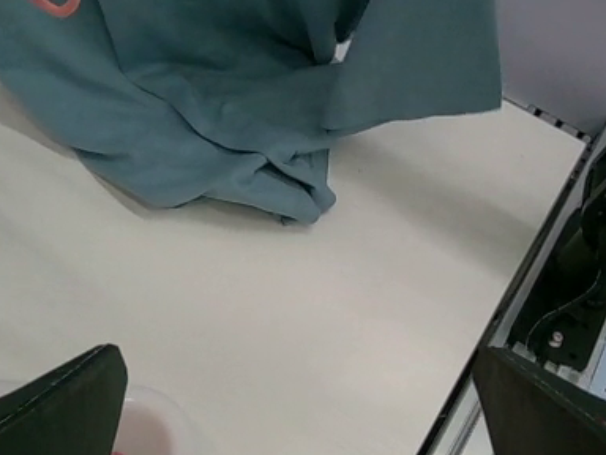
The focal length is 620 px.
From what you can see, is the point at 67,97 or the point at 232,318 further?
the point at 67,97

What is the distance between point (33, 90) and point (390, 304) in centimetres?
37.8

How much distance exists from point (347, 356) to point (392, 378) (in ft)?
0.131

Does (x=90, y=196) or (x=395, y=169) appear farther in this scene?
(x=395, y=169)

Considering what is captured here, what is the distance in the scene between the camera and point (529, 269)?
60.5 centimetres

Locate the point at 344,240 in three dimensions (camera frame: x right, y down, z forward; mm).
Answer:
(39, 13, 578)

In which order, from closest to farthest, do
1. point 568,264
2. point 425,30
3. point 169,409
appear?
point 169,409, point 425,30, point 568,264

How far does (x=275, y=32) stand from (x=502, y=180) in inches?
11.39

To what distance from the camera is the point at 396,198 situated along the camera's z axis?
2.059 ft

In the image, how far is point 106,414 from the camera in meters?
0.133

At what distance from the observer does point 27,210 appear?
53.6cm

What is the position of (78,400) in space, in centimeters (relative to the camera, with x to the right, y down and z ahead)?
(-4.4, 3.3, 11.7)

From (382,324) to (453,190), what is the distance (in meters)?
0.199

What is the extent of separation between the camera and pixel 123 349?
466 millimetres

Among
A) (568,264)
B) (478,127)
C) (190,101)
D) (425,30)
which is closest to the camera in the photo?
(425,30)

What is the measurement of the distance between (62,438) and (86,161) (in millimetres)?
509

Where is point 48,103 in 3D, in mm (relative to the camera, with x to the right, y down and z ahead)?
(-236, -114, 583)

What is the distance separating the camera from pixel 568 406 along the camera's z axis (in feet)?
0.326

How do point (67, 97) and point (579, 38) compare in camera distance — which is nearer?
point (67, 97)

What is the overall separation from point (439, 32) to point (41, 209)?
0.360 meters

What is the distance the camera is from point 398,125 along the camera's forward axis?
2.314ft

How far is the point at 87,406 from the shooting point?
12.1cm

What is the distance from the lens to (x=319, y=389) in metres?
0.472
